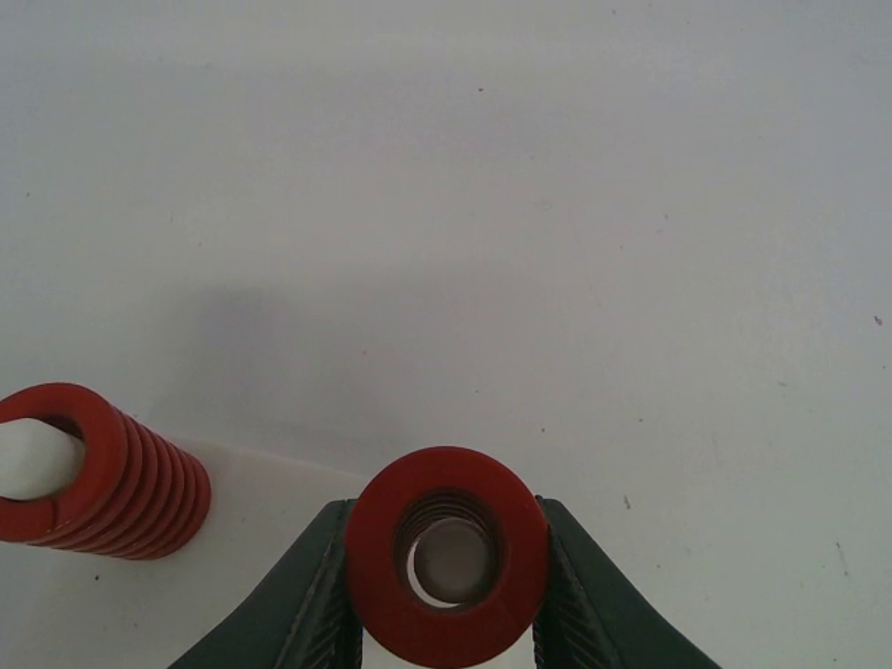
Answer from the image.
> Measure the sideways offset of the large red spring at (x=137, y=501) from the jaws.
Left: 2.6 in
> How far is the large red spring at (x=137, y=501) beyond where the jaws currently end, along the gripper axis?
0.6 in
